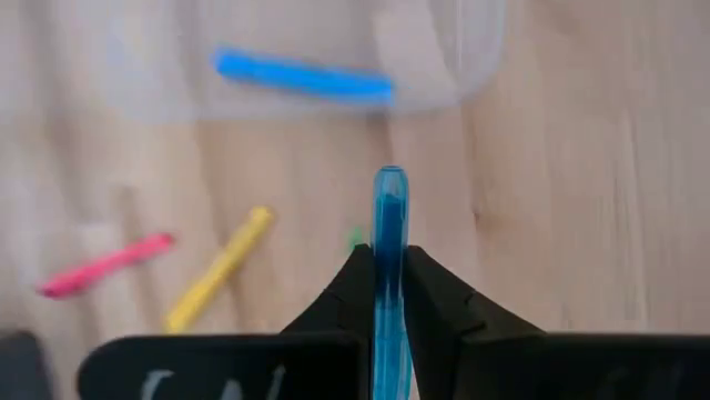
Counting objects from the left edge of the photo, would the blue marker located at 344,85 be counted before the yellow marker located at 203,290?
No.
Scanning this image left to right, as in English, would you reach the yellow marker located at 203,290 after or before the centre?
Before.
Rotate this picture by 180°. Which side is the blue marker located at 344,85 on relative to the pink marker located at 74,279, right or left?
Left.
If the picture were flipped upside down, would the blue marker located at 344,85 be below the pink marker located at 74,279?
Yes.
